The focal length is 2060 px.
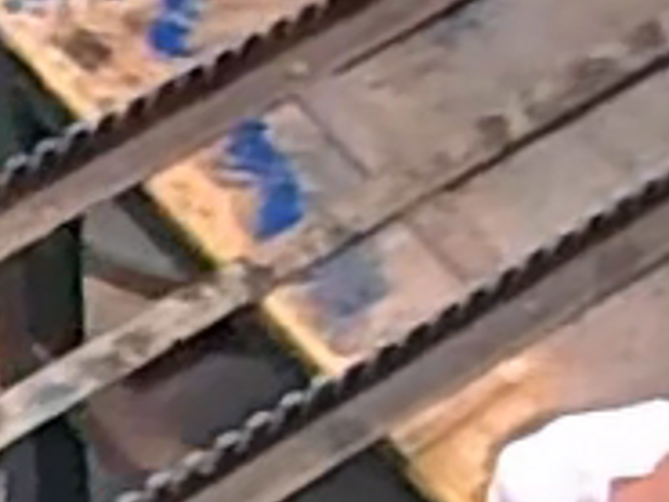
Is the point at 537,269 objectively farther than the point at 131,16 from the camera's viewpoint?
No

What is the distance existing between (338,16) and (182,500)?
0.27 m

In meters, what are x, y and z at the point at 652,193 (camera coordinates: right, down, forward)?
(0.131, -0.024, 0.880)

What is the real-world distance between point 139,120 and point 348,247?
0.11 metres

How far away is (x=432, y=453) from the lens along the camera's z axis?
2.692 feet

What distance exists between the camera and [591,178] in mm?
922

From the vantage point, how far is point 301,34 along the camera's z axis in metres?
0.93

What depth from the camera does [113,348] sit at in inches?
32.39

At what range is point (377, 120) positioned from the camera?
0.94 m

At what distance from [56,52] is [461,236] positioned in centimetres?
20.7

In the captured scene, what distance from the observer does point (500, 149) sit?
910 mm

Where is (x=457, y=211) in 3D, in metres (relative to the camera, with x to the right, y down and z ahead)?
(0.052, -0.017, 0.890)

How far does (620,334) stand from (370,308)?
0.10m

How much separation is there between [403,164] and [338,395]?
0.436 feet

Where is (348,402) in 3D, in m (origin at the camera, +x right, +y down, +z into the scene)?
(0.005, 0.059, 0.819)

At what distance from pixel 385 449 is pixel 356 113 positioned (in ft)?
0.59

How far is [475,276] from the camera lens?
0.86 metres

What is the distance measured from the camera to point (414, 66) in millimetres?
955

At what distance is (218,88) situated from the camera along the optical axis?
91.1 cm
